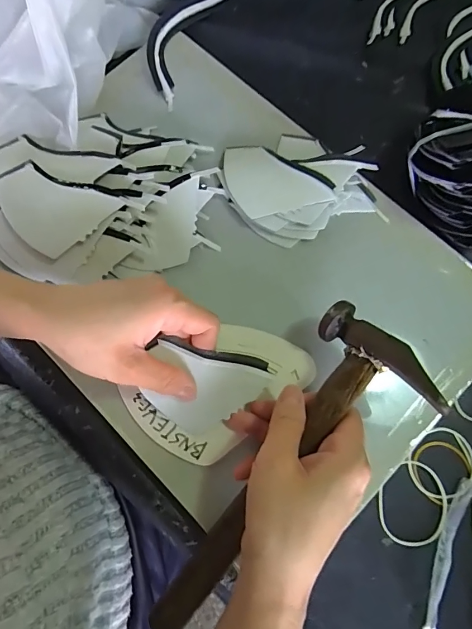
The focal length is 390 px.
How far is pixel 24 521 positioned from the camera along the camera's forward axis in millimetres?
232

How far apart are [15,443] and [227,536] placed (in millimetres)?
166

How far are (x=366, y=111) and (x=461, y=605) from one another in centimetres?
40.8

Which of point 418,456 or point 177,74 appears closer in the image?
point 418,456

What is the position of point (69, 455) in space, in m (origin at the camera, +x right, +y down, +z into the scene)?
(-0.146, 0.123, 0.326)

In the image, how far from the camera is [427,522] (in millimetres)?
294

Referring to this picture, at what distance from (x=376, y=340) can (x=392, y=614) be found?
0.197 meters

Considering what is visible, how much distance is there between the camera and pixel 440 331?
12.50 inches

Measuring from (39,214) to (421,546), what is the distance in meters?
0.367

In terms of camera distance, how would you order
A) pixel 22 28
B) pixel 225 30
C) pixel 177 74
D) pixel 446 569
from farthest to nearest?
pixel 225 30 > pixel 177 74 > pixel 446 569 > pixel 22 28

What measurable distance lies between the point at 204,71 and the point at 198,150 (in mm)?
87

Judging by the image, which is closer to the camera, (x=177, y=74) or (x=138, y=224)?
(x=138, y=224)

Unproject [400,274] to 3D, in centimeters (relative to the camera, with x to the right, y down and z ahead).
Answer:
(13.1, -3.1, 32.9)

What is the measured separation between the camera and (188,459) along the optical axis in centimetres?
27.4

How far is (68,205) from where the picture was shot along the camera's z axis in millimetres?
277

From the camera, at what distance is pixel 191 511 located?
26.8cm

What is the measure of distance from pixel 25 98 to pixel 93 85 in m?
0.059

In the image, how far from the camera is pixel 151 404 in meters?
0.280

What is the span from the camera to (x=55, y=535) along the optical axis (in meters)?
0.247

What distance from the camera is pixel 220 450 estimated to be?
0.276m

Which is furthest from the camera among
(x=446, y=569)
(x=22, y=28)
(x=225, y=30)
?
(x=225, y=30)

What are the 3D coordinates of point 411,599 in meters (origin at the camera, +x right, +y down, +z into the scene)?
(0.121, 0.201, 0.280)
